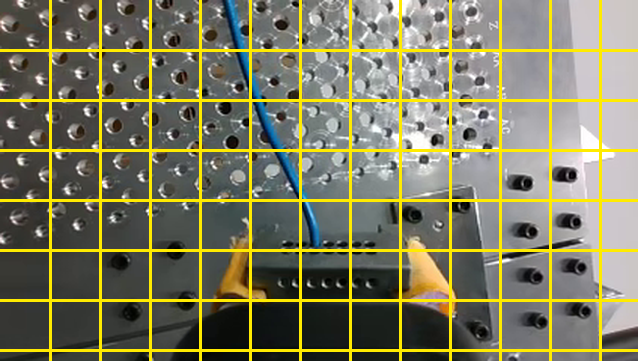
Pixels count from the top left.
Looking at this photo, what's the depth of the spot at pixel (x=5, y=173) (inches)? 9.7
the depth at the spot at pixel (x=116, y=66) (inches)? 9.7
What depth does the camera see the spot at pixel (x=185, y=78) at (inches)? 10.0
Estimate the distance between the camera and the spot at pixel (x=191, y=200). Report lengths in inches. 10.2
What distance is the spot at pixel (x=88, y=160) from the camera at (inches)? 9.8
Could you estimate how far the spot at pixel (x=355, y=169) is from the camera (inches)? 10.6
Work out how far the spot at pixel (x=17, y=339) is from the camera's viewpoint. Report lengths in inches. 10.1
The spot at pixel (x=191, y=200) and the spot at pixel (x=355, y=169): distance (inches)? 3.8
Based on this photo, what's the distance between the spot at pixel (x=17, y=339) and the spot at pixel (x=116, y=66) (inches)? 6.4
